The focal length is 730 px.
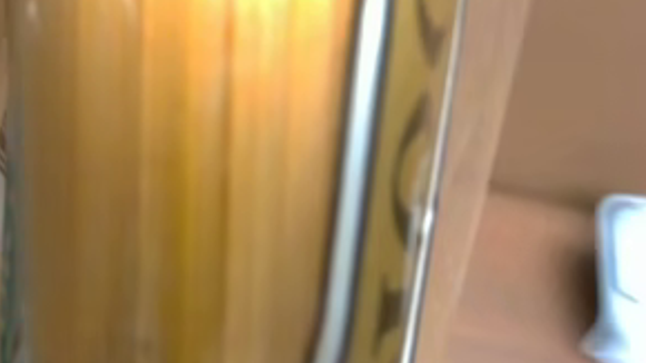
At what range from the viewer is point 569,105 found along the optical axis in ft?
2.215

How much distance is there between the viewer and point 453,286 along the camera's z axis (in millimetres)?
677

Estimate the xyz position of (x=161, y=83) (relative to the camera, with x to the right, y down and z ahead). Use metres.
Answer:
(-0.013, -0.008, 0.056)

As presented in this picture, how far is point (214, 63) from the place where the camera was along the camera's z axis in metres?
0.056

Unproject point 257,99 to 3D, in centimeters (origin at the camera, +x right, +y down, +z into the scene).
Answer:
(-0.5, -0.7, 5.8)

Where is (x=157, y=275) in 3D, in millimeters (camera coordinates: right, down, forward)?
(-14, 8, 59)

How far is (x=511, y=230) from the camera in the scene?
2.438 feet

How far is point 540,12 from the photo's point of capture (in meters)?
0.599

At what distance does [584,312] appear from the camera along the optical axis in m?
0.710

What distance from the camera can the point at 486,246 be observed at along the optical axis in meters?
0.725

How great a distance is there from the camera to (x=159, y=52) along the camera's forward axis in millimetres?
55

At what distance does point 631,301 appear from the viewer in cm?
64.5
